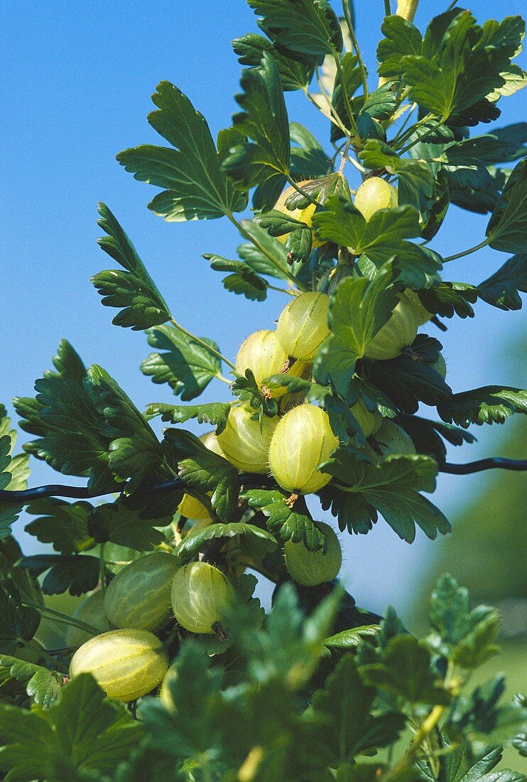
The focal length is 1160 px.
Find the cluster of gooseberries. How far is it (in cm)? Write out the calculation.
Location: (254, 454)
Edge pixels: (110, 693), (395, 193)
Apparent size = √((395 - 110)² + (693 - 193)²) = 576 px
Actual size ≈ 14.5 cm
Depth = focal length × actual size / apparent size = 1160 × 14.5 / 576 = 29.2 cm
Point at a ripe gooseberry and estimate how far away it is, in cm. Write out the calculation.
Location: (123, 662)
Edge pixels: (71, 660), (167, 665)
Apparent size = √((167 - 71)² + (665 - 660)²) = 96 px
Actual size ≈ 2.3 cm
Depth = focal length × actual size / apparent size = 1160 × 2.3 / 96 = 27.8 cm
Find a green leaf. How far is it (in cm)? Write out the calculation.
Location: (262, 133)
Edge pixels: (264, 55), (264, 210)
Apparent size = 210 - 55 = 155 px
Actual size ≈ 3.7 cm
Depth = focal length × actual size / apparent size = 1160 × 3.7 / 155 = 27.7 cm
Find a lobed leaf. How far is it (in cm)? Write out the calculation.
Location: (182, 163)
Edge pixels: (155, 92), (206, 219)
Apparent size = √((206 - 155)² + (219 - 92)²) = 137 px
Actual size ≈ 3.5 cm
Depth = focal length × actual size / apparent size = 1160 × 3.5 / 137 = 29.6 cm
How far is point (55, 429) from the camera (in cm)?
30.4
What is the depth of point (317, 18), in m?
0.306
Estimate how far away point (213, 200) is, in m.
0.309
